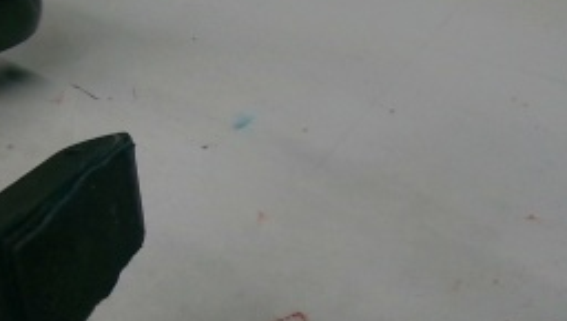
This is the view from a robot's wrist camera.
Q1. Which would the camera see as farther away: pixel (244, 14) or pixel (357, 231)?
A1. pixel (244, 14)

Q2. Pixel (543, 65) — depth (centimetres)?
A2. approx. 26.0cm

Q3. If you stretched a string from pixel (109, 80) straight to pixel (244, 14), how long would it be (centimetres)?
A3. approx. 10.4cm

Q4. From the camera, how far is pixel (366, 273) (centimetres)?
A4. approx. 16.1cm

Q5. Looking at this photo, what's the depth of pixel (406, 87) (centimetres)?
A5. approx. 24.6cm

Q6. the camera and pixel (109, 80) less than 60cm apart? (Y/N)
A6. Y

